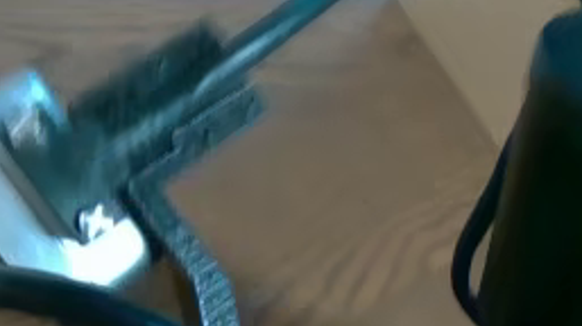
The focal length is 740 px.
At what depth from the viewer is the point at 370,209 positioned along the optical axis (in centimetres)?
70.0

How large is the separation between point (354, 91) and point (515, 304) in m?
0.698

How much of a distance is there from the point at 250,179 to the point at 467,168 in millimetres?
326

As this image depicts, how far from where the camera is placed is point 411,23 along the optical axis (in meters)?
0.986

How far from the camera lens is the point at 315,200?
665 mm

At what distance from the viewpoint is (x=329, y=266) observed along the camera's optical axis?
0.625 meters

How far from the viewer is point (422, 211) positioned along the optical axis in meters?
0.751

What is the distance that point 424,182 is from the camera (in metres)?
0.785

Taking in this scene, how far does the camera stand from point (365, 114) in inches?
31.39

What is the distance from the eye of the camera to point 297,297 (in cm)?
58.3

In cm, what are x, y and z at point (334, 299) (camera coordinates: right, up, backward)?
(3.6, -11.4, -60.4)

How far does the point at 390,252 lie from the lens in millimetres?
681

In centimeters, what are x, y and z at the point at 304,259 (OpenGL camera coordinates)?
(1.2, -8.1, -61.4)

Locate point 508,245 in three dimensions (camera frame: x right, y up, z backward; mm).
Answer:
(35, -13, -116)

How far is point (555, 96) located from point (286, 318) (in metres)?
0.480

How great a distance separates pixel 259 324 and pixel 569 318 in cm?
45.3

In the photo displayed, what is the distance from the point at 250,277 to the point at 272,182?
10.8 centimetres
